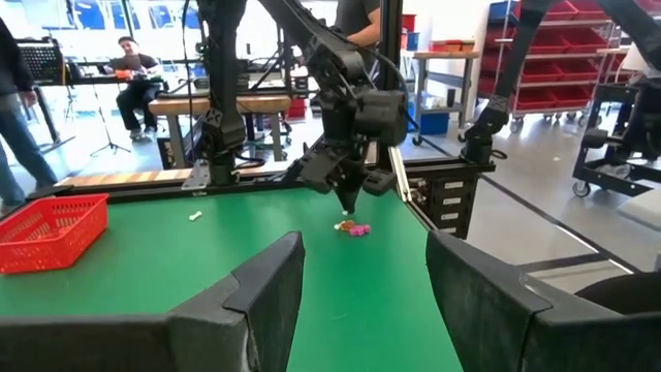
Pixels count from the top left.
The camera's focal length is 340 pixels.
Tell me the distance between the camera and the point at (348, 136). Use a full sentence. The z-distance from the camera to the point at (348, 136) is 51.3 centimetres.
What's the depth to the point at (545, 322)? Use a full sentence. The camera sees the point at (545, 322) at a depth of 5.4 centimetres.
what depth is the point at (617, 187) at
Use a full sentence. As far as I can tell, the point at (617, 187) is 244.9 centimetres from the camera.
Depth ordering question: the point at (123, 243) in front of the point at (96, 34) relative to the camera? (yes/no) yes
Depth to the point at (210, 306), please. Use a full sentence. In camera coordinates, the point at (210, 306) has a depth of 6.1 centimetres.
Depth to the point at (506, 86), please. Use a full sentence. The point at (506, 86) lies at roughly 72.0 centimetres from the camera.
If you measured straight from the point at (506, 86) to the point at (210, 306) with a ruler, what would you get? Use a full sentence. The direct distance between the point at (506, 86) and the point at (210, 306) works out to 80.8 centimetres.
